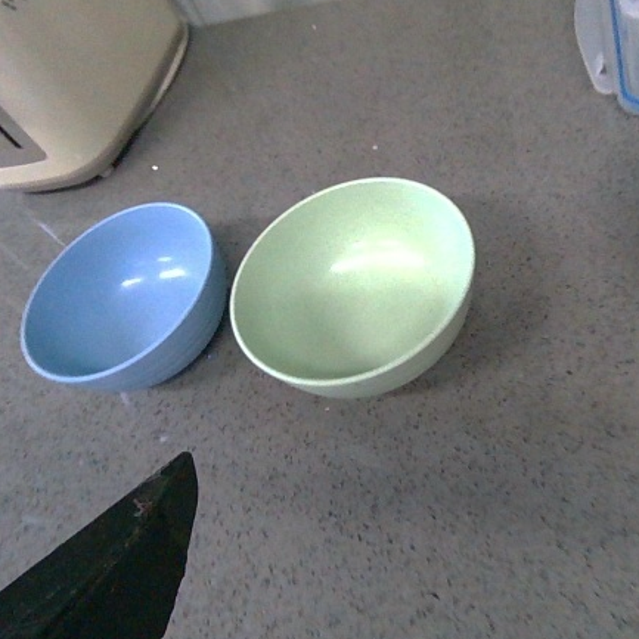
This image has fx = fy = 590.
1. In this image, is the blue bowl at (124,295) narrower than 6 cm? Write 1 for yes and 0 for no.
0
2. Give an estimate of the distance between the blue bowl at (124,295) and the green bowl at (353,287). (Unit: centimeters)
16.6 cm.
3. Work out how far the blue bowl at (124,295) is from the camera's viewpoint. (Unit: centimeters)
40.3 cm.
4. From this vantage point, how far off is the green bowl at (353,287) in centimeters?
35.4 cm.
